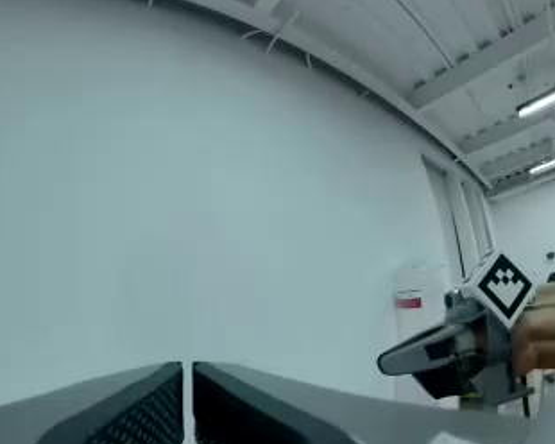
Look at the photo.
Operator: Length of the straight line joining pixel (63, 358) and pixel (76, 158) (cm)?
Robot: That's roughly 63 cm.
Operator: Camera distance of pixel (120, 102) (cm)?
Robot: Close to 86 cm.
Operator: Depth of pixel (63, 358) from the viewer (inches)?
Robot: 20 in.
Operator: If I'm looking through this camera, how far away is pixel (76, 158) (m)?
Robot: Maybe 0.69 m.
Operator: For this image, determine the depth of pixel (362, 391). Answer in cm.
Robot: About 128 cm from the camera.
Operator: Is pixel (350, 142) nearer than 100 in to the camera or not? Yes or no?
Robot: Yes
